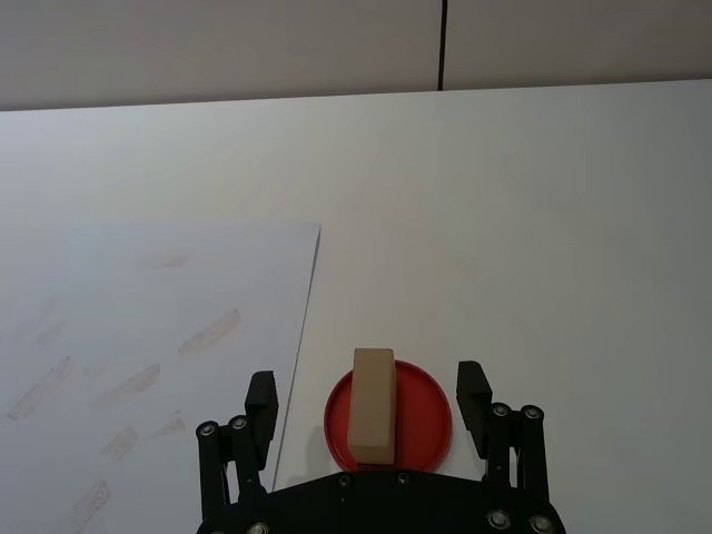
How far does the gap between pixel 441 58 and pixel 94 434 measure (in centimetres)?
39.1

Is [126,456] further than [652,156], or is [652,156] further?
[652,156]

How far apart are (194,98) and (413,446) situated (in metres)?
0.389

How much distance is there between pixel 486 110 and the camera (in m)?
0.388

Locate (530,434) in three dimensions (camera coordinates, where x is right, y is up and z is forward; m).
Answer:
(0.057, -0.054, 0.140)

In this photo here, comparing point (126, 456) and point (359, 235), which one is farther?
point (359, 235)

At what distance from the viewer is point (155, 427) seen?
240mm

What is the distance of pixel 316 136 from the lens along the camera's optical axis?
1.270 ft

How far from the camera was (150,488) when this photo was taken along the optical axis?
0.725 ft

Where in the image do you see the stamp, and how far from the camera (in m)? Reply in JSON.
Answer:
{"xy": [374, 405], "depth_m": 0.194}

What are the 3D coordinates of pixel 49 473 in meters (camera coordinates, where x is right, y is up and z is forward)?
(-0.161, -0.109, 0.230)

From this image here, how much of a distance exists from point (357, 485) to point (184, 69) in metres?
0.422

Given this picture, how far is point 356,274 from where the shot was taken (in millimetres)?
296

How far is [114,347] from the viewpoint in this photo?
10.81 inches

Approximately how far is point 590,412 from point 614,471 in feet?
0.096

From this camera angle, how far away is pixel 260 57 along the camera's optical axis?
40.2cm

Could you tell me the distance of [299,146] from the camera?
38.1 centimetres

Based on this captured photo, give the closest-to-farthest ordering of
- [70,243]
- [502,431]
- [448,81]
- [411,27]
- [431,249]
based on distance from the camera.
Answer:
[502,431] → [431,249] → [70,243] → [411,27] → [448,81]
